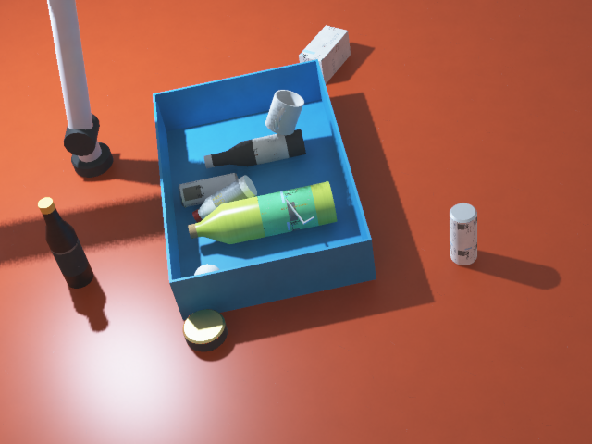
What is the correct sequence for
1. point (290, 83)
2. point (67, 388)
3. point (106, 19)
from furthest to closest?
point (106, 19) > point (290, 83) > point (67, 388)

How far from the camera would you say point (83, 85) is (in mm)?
2108

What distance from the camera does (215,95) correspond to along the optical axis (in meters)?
2.29

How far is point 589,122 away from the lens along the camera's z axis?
2166 mm

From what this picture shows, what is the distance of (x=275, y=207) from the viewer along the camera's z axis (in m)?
2.00

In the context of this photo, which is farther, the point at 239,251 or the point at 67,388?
the point at 239,251

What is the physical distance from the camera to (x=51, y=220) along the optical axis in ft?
6.24

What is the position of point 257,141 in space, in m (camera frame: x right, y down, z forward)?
(-0.088, -0.182, 2.180)

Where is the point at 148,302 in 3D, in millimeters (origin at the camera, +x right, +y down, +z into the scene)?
(-305, 167, 1977)

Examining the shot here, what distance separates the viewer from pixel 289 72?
227.6 cm

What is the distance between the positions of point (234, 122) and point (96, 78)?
0.46 meters

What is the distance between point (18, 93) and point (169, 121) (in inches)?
19.42

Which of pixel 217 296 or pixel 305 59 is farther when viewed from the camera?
pixel 305 59

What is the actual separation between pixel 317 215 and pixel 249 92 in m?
0.45

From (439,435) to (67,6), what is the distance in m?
1.12

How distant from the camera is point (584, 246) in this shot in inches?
75.68

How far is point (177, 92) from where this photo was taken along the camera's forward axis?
2.27m

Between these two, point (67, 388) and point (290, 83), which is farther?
point (290, 83)

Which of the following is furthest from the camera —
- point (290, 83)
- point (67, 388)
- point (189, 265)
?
point (290, 83)

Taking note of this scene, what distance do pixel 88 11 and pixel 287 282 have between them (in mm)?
1277

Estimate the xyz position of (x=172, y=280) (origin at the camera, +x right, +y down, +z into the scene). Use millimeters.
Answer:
(-239, 114, 1849)

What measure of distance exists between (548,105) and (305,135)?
568 mm

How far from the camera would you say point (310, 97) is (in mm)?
2339
